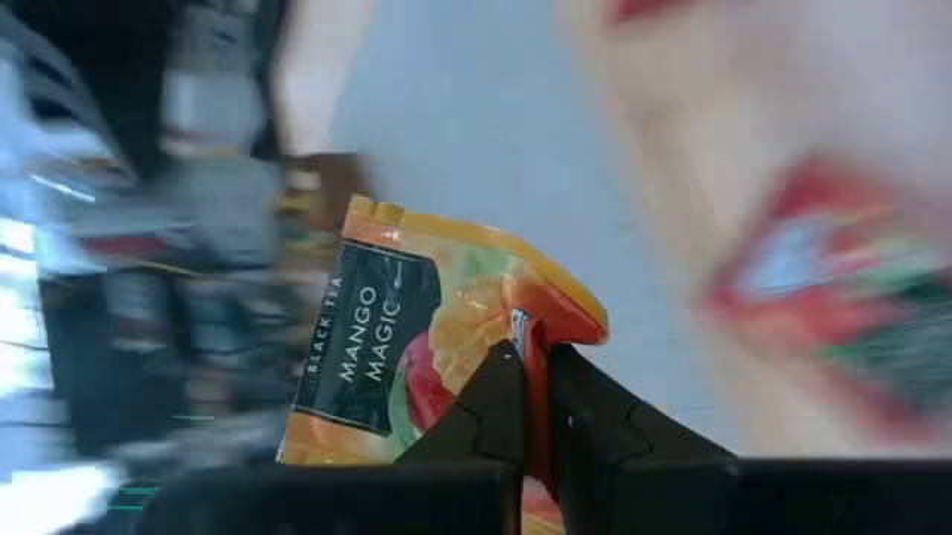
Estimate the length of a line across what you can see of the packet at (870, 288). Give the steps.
Real size ≈ 5.5 cm
Opposite edges: (813, 370), (915, 227)
Size in pixels = √((915 - 813)² + (370 - 227)²) = 176 px
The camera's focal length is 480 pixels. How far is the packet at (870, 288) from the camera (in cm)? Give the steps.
Distance from the camera = focal length · real size / size in pixels = 480 · 5.5 / 176 = 15.0 cm
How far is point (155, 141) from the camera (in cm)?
20.8
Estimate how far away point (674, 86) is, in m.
0.193
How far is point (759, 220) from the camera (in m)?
0.174
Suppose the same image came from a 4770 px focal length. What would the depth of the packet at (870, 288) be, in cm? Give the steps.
Distance from the camera = focal length · real size / size in pixels = 4770 · 5.5 / 176 = 149.1 cm
